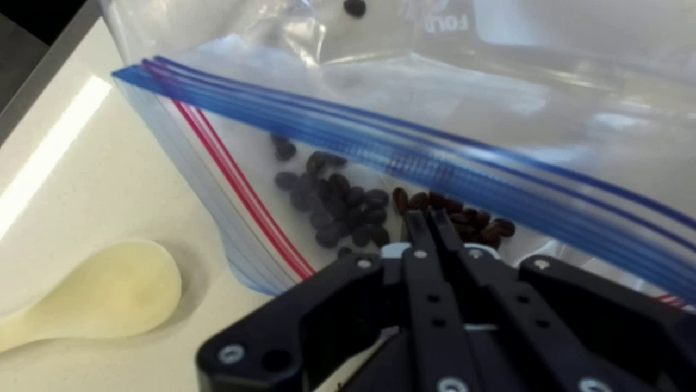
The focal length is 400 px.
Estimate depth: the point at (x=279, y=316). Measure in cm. 9.7 cm
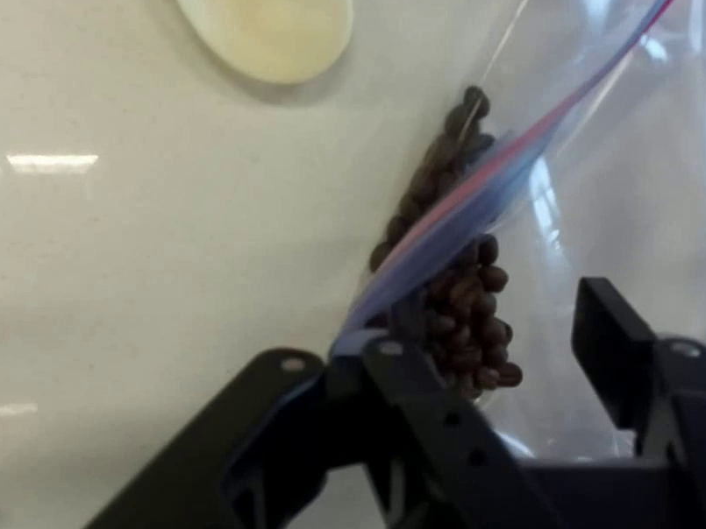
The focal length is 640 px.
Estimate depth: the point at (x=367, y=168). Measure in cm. 18.6 cm
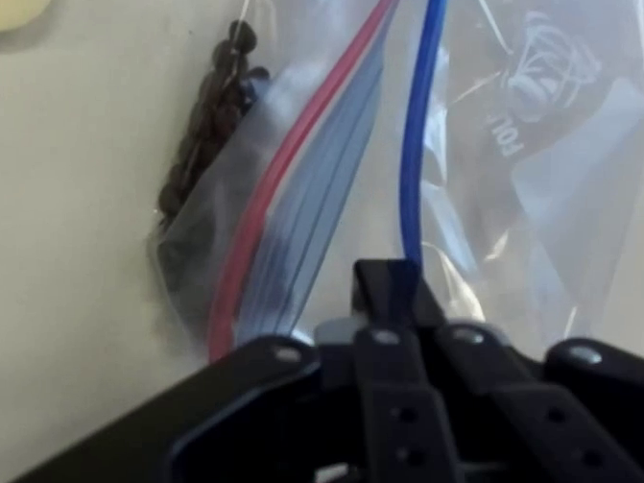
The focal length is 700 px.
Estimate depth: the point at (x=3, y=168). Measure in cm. 18.6 cm
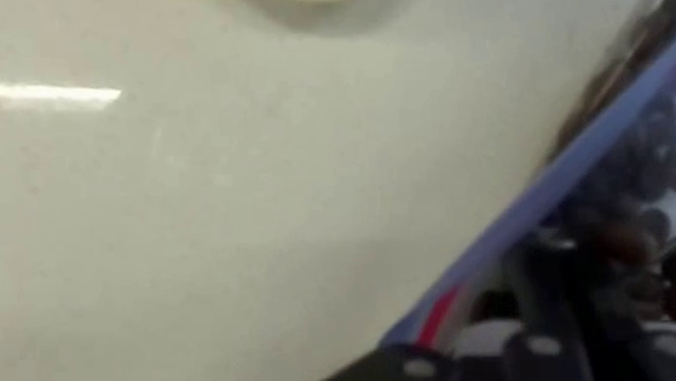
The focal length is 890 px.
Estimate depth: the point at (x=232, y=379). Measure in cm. 17.2 cm
